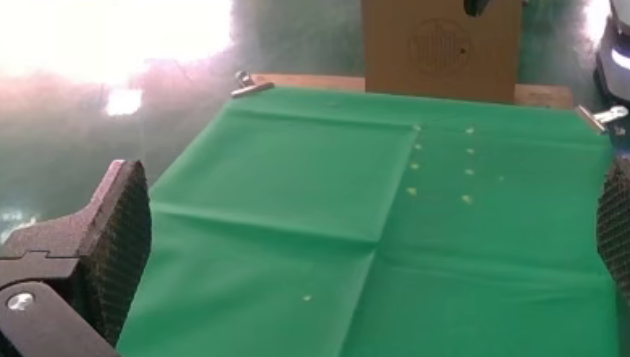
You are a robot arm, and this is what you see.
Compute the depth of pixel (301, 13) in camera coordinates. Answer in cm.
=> About 307.0 centimetres.
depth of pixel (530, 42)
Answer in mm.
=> Roughly 2737 millimetres from the viewpoint.
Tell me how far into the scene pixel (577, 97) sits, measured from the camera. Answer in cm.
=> That's 237.7 centimetres.
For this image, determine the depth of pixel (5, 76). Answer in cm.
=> Looks like 265.2 centimetres.
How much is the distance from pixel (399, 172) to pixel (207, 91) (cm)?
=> About 168.4 centimetres, straight-line.
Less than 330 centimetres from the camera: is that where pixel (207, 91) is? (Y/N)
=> Y
